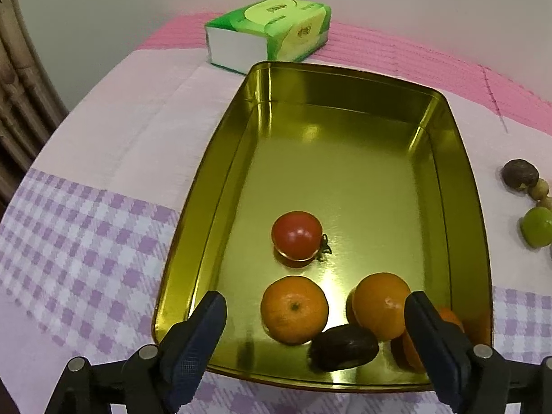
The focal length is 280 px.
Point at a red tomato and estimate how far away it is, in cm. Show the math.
Pixel: (296, 234)
Edge pixels: (273, 246), (322, 232)
Apparent size = √((322 − 273)² + (246 − 232)²) = 51 px
Real size ≈ 3.1 cm
Distance = focal length × real size ÷ apparent size = 280 × 3.1 ÷ 51 = 17.0 cm
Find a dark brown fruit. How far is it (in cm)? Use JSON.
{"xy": [344, 346], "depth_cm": 12.9}
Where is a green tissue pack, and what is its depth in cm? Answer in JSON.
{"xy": [270, 33], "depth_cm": 22.6}
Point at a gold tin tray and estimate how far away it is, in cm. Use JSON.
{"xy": [236, 167], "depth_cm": 21.1}
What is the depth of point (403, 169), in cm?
22.7
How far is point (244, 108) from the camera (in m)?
0.209
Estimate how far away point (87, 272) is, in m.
0.160
